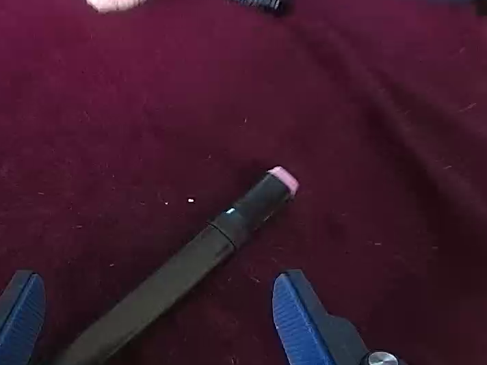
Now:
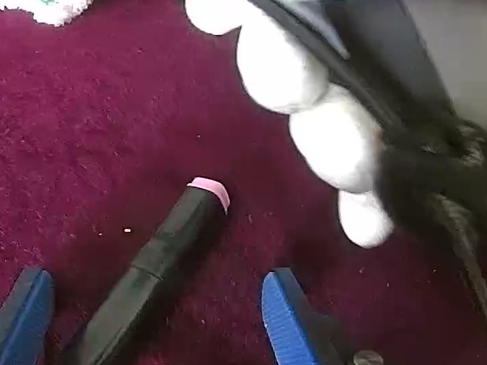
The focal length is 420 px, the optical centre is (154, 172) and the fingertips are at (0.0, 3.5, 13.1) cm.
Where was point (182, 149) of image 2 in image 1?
[247, 132]
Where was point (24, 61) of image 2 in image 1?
[82, 41]
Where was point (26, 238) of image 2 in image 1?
[98, 204]
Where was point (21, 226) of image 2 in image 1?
[91, 194]
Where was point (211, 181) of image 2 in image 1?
[277, 167]
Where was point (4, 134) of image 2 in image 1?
[66, 108]
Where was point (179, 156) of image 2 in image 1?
[248, 141]
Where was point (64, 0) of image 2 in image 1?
out of view
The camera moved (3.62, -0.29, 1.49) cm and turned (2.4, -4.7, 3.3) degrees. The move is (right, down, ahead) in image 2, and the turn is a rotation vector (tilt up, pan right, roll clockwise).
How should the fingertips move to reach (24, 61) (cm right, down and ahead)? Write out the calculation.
Match in image 1: (82, 41)
Lens distortion: significant, but it mostly cancels in the depth
Without the rotation = (82, 41) rotated by (-2.4, 4.7, -3.3) degrees = (111, 65)
Disparity in x = 111 - 24 = 87 px
Pixels from centre = 111 - 154 = -43 px
Depth = (focal length * move right - pixels from centre * move ahead) / disparity = (420 * 3.62 - (-43) * 1.49) / 87 = (1520.4 - (-64.07)) / 87 = 1584.47 / 87 = 18.2 cm
Right of the camera: about -6.0 cm
Down from the camera: about -5.1 cm
From the fingertips = (right, down, depth) - fingertips = (-6.0, -5.1, 18.2) - (0.0, 3.5, 13.1) = (-6.0, -8.6, 5.1) cm
Would the fingertips close on that exact spot? no
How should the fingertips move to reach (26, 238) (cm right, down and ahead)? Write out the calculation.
Match in image 1: (98, 204)
Lens distortion: small
Without the rotation = (98, 204) rotated by (-2.4, 4.7, -3.3) degrees = (135, 224)
Disparity in x = 135 - 26 = 109 px
Pixels from centre = 135 - 154 = -19 px
Depth = (focal length * move right - pixels from centre * move ahead) / disparity = (420 * 3.62 - (-19) * 1.49) / 109 = (1520.4 - (-28.31)) / 109 = 1548.71 / 109 = 14.2 cm
Right of the camera: about -4.5 cm
Down from the camera: about 2.3 cm
From the fingertips = (right, down, depth) - fingertips = (-4.5, 2.3, 14.2) - (0.0, 3.5, 13.1) = (-4.5, -1.2, 1.1) cm
Would the fingertips close on that exact spot? maybe
